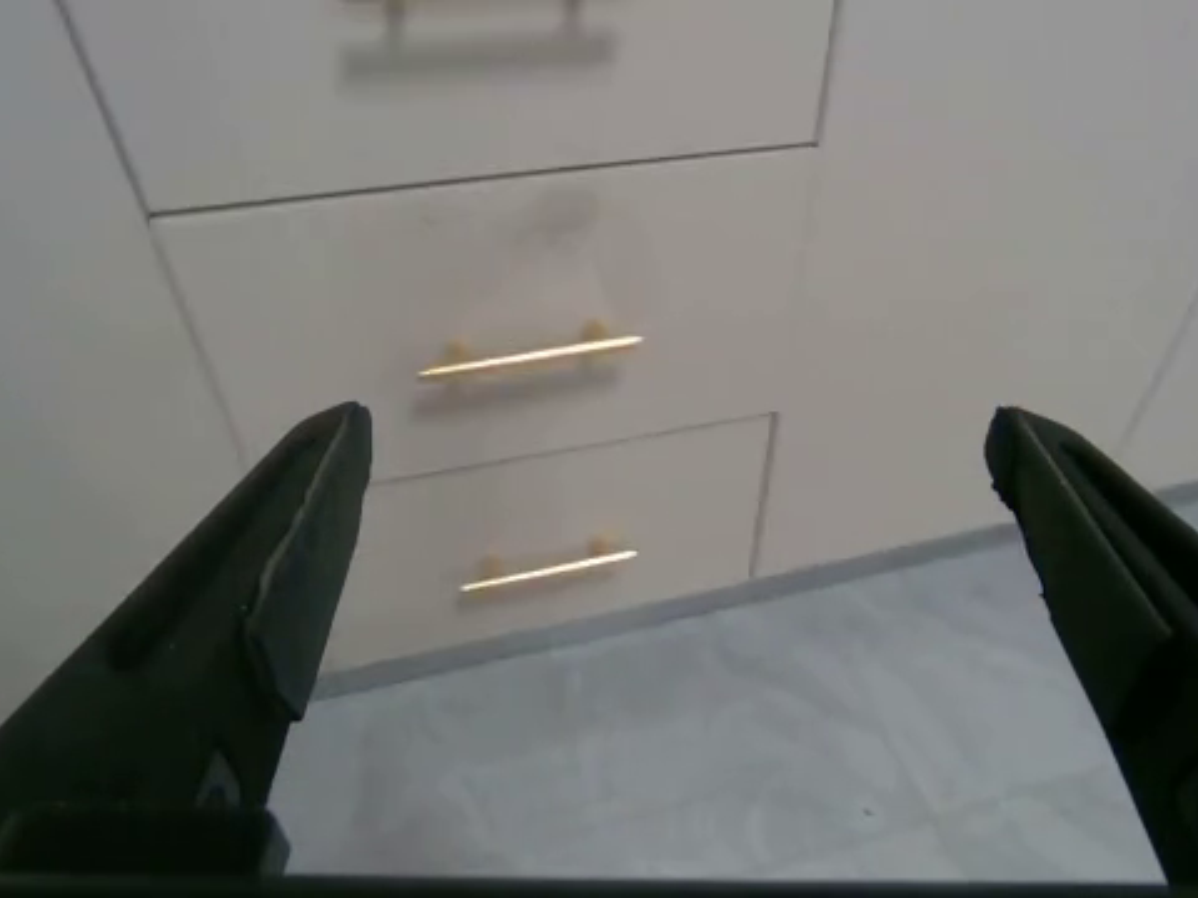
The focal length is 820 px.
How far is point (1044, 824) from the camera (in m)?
0.675
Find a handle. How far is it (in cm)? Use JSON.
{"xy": [605, 557], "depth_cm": 77.4}
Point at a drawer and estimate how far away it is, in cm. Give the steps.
Location: (288, 98)
Edge pixels: (108, 104), (817, 104)
Span in the image = 817 - 108 = 709 px
Actual span ≈ 40.5 cm
Distance from the camera = focal length · actual span / span in the image = 820 · 40.5 / 709 = 46.8 cm
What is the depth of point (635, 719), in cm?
73.8
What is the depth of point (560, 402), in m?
0.630
